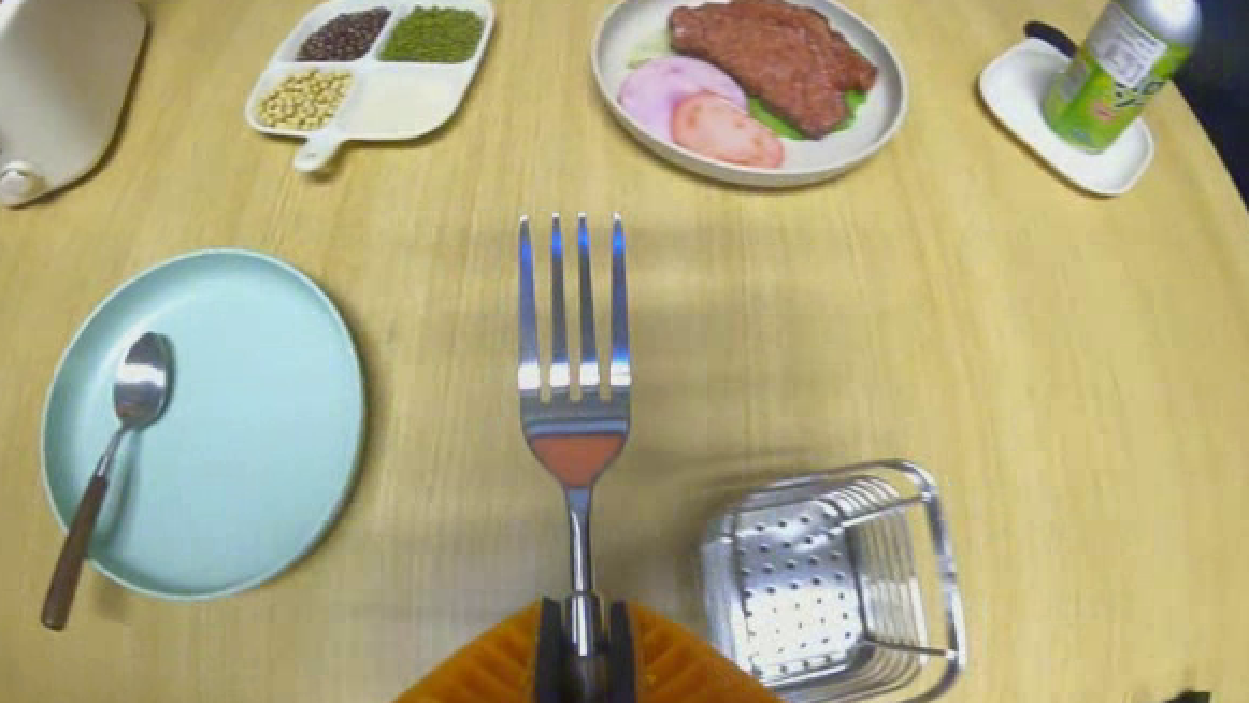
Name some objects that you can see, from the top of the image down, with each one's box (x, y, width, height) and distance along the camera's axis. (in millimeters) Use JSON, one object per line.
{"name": "white divided dish", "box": [978, 39, 176, 159], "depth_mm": 431}
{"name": "light blue plate", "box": [39, 249, 326, 351], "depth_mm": 334}
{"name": "spoon", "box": [41, 331, 131, 299], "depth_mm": 348}

